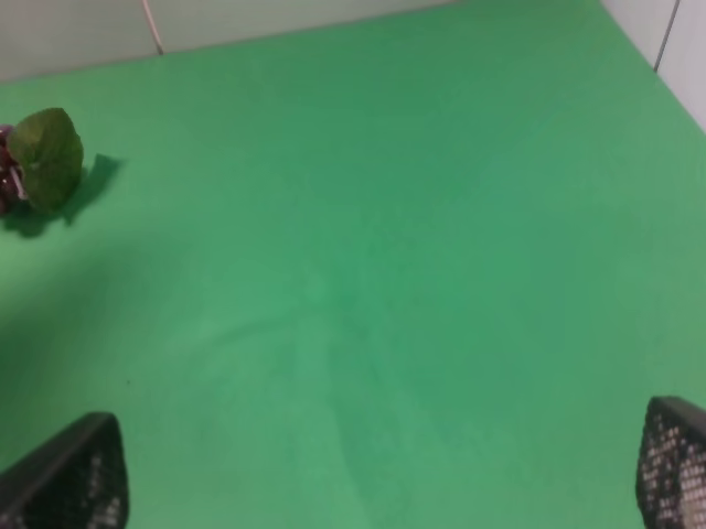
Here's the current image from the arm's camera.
Operator: What's the z-distance of the spot at pixel (279,184) from the camera?
Robot: 52cm
Operator: Does the spot at pixel (121,54) lie farther from the camera than the spot at pixel (655,302)?
Robot: yes
Operator: What's the distance to the spot at pixel (573,325) from the camera position?
Robot: 42cm
Operator: In this picture, how far from the camera is the spot at pixel (483,95)?
Robot: 57cm
